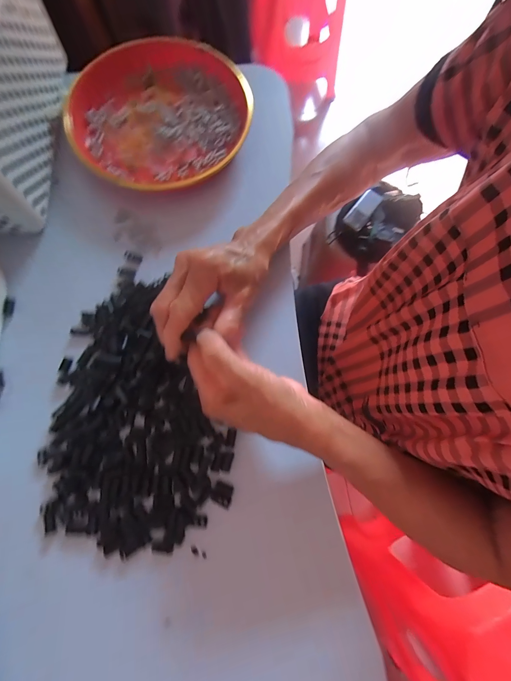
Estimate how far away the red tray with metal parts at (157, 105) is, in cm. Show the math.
Opposite edges: (62, 112), (253, 111)
Physical size ≈ 23.6 cm
Apparent size = sqrt((253 - 62)^2 + (112 - 111)^2) = 191 px
Focal length ≈ 290 px
Depth = focal length * physical size / apparent size = 290 * 23.6 / 191 = 35.8 cm
